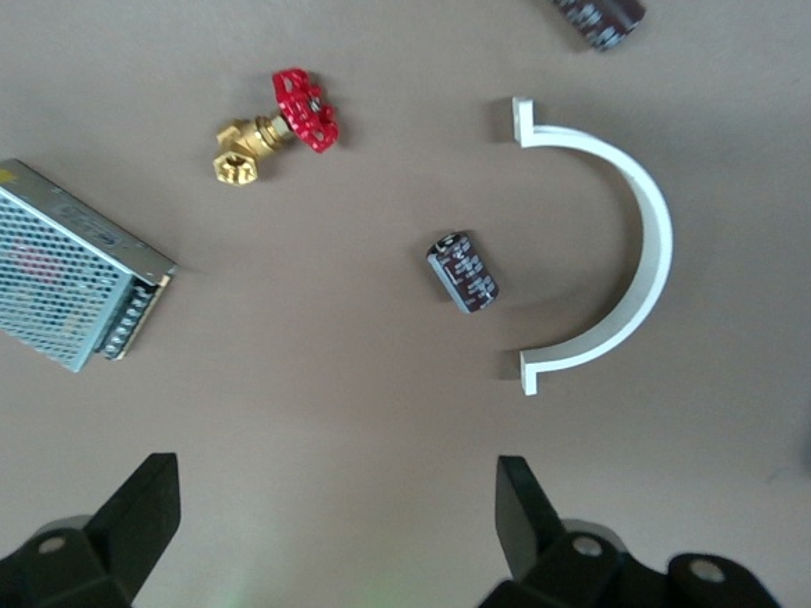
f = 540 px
end effector approach offset of the red-handled brass valve @ x=290, y=122:
143 millimeters
the red-handled brass valve @ x=290, y=122 left-right relation to gripper:
left
the white curved bracket @ x=661, y=247 along-axis offset from the jaw tips:
172 millimeters
gripper lateral delta to the white curved bracket @ x=661, y=247:
189 millimeters right
